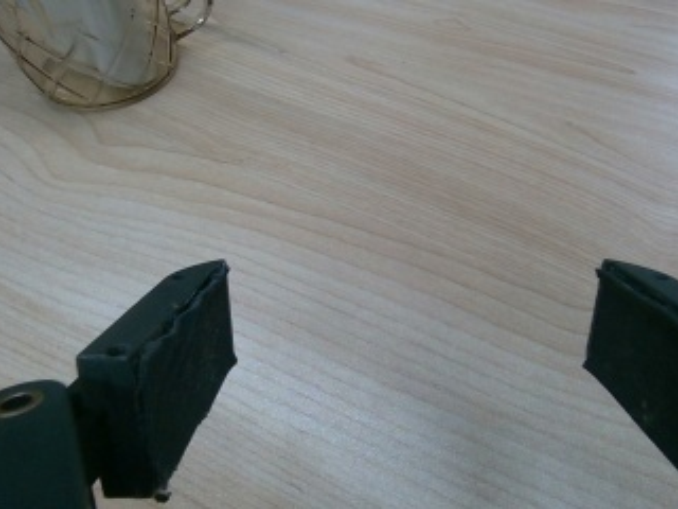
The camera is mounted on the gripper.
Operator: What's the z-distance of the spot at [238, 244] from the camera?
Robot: Its depth is about 179 mm.
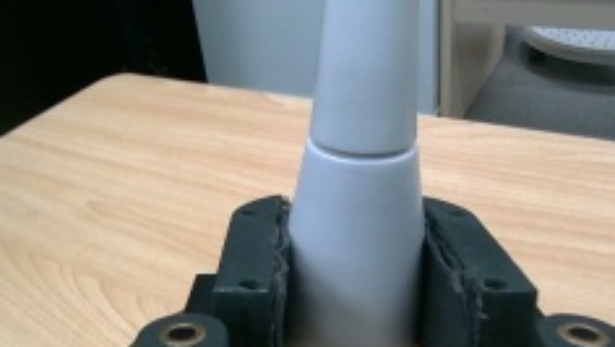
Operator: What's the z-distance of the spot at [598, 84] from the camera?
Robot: Its depth is about 1602 mm.
